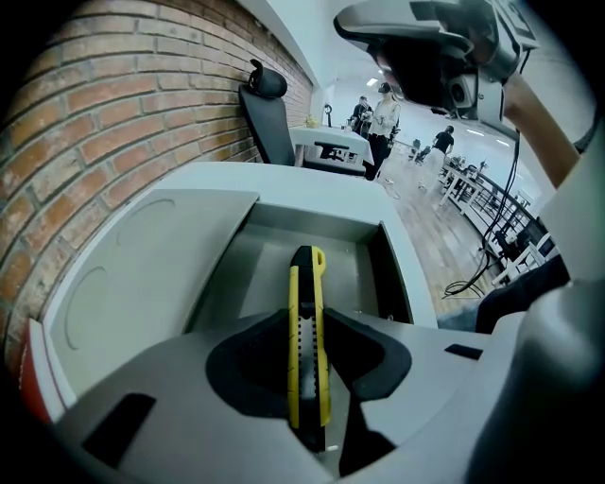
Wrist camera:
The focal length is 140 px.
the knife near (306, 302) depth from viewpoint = 103 mm.
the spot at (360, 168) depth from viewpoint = 469 mm.
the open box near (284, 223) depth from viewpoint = 160 mm.
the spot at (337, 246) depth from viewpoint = 163 mm.
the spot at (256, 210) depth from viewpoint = 152 mm.
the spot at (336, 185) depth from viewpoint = 284 mm.
